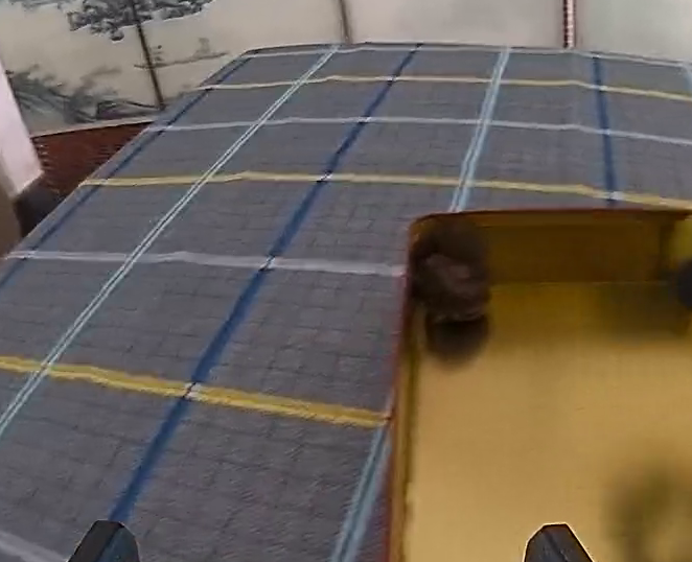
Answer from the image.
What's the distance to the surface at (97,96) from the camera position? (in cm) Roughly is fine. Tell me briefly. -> Along the camera's viewing axis, the surface at (97,96) is 155 centimeters out.
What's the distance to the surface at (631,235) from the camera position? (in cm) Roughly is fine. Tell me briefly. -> Along the camera's viewing axis, the surface at (631,235) is 31 centimeters out.
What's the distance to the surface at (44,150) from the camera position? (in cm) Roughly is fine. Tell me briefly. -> Along the camera's viewing axis, the surface at (44,150) is 171 centimeters out.
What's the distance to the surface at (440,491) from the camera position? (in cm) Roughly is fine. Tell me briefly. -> Along the camera's viewing axis, the surface at (440,491) is 25 centimeters out.
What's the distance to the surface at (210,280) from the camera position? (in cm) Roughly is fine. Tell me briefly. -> Along the camera's viewing axis, the surface at (210,280) is 39 centimeters out.
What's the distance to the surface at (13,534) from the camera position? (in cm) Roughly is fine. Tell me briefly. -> Along the camera's viewing axis, the surface at (13,534) is 25 centimeters out.
